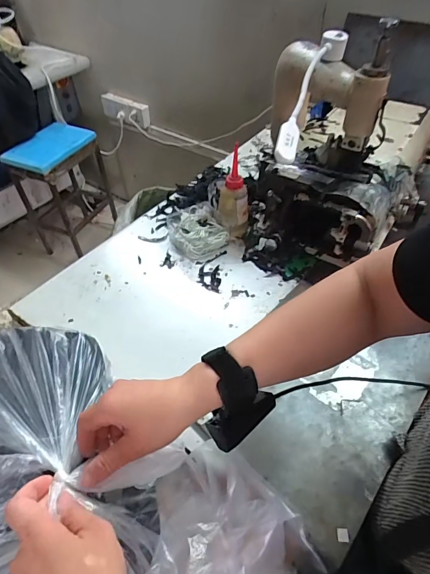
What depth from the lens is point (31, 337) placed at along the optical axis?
0.474 m

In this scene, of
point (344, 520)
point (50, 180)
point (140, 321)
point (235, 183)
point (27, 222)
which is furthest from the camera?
point (27, 222)

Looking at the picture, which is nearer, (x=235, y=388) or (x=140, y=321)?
(x=235, y=388)

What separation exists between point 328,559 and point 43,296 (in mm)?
558

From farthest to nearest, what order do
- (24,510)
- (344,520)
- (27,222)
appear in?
(27,222), (344,520), (24,510)

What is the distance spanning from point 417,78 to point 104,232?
4.847 feet

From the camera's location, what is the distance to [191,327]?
609 millimetres

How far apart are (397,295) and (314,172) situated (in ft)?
1.308

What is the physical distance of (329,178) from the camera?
2.120 feet

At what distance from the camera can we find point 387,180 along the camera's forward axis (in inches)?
26.04

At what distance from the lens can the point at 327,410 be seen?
1.657 feet

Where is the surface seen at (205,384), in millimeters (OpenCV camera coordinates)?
(-9, 86, 325)

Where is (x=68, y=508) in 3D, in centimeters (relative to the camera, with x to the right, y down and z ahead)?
(-11.8, 17.7, 29.4)

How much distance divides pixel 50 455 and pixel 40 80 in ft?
5.004

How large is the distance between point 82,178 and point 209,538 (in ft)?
6.235

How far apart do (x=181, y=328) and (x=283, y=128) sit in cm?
33.7

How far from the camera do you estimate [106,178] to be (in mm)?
1825

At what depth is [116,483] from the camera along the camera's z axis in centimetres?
34.1

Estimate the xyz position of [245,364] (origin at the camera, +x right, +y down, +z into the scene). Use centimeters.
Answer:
(2.8, 7.1, 33.7)

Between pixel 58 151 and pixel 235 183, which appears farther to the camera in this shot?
pixel 58 151

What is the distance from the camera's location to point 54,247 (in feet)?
5.834

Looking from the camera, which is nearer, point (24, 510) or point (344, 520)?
point (24, 510)

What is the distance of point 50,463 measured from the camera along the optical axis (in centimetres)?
33.9
